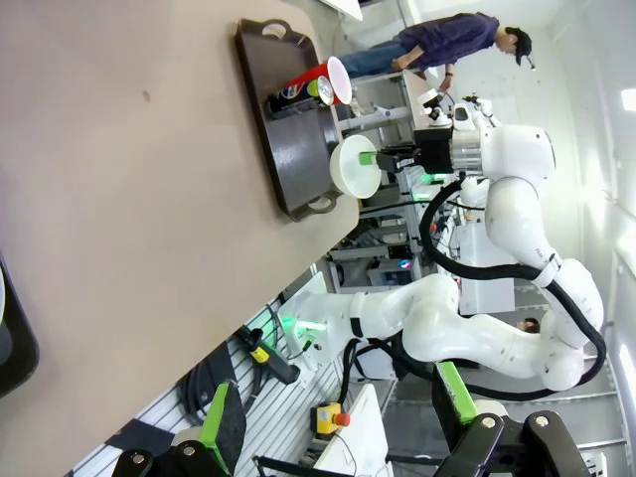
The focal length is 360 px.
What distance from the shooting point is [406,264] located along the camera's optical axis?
277.5cm

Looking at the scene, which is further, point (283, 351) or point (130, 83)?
point (283, 351)

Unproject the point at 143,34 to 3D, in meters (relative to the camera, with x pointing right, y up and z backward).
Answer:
(-0.244, 0.310, -0.425)

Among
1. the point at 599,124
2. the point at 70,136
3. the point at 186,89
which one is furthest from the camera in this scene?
the point at 599,124

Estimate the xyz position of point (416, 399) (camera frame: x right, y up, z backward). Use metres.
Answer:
(0.887, -1.282, -2.741)

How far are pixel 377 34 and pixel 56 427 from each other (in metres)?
4.133

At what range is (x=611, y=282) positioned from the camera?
116.90 inches

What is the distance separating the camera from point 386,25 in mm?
3355

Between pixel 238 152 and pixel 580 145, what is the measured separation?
4.361m

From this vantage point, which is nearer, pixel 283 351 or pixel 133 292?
pixel 133 292

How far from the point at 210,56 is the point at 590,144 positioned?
13.932ft

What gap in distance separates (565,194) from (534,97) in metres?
1.237

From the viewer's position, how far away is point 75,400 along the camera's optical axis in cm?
31.4

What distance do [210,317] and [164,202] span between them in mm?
195

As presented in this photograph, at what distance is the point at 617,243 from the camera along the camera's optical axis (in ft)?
9.212

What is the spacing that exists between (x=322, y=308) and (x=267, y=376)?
0.759 ft

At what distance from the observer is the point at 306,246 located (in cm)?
88.1

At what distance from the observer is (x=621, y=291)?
2.751 metres

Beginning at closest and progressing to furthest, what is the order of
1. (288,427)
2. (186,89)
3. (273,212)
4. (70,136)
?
(70,136) < (186,89) < (273,212) < (288,427)

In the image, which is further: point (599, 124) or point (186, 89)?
point (599, 124)

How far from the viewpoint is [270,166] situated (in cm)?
73.7

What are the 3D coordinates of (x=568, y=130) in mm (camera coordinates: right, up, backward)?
(3085, 1381, -3378)

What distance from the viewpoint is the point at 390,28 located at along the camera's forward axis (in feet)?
10.993
